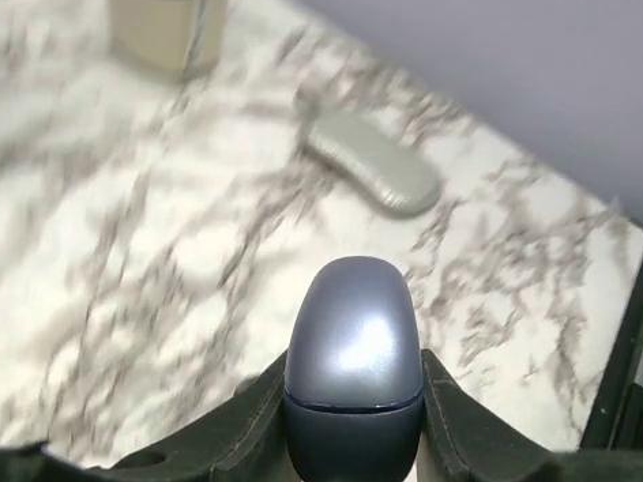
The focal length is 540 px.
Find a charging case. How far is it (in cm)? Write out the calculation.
Pixel: (350, 356)
Opposite edges: (284, 377), (424, 377)
Span in the image = 424 - 284 = 140 px
Real span: about 2.7 cm
Distance from the camera = focal length * real span / span in the image = 540 * 2.7 / 140 = 10.4 cm
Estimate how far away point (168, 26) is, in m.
0.481
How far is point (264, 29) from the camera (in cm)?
63.5
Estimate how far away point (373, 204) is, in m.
0.514
